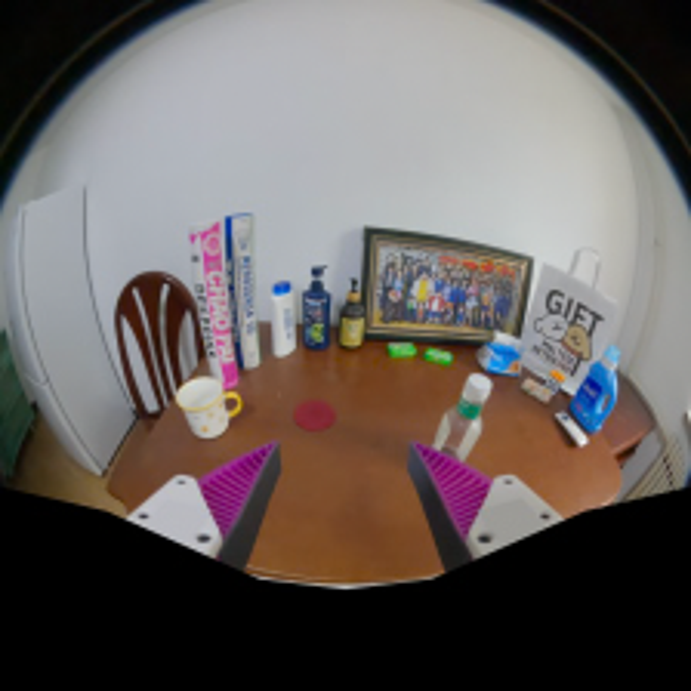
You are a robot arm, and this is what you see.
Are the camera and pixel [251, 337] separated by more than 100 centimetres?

no

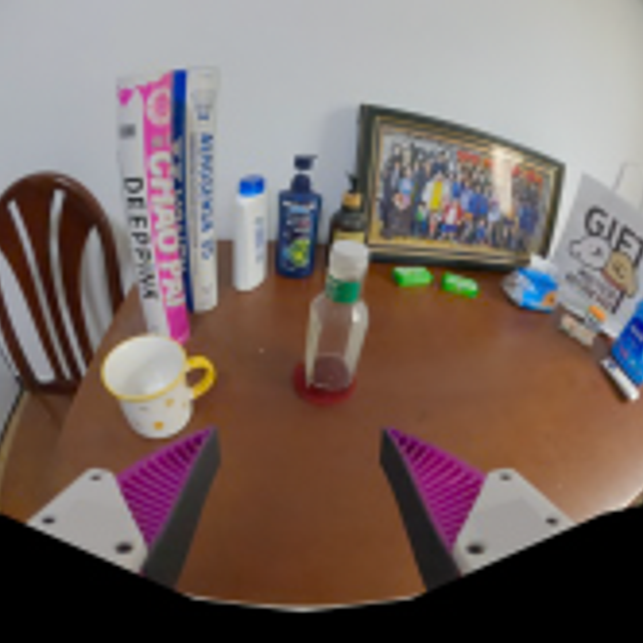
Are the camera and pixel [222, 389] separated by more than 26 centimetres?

yes

